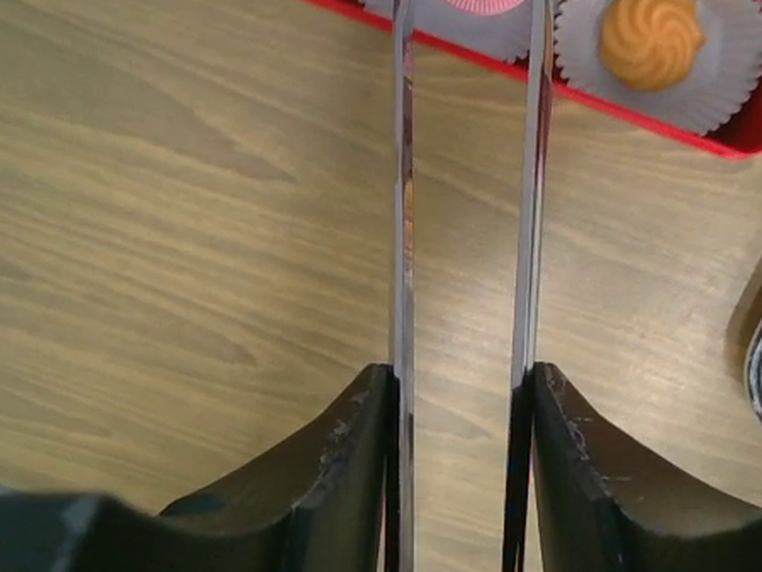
### From the camera's perspective, if the gripper moves sideways to knock the orange cookie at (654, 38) aside, is the gripper side farthest from the orange cookie its left or right?
left

### Would shifting the gripper to the left, as the camera sees it, shrink its sideways misalignment with the orange cookie?
no

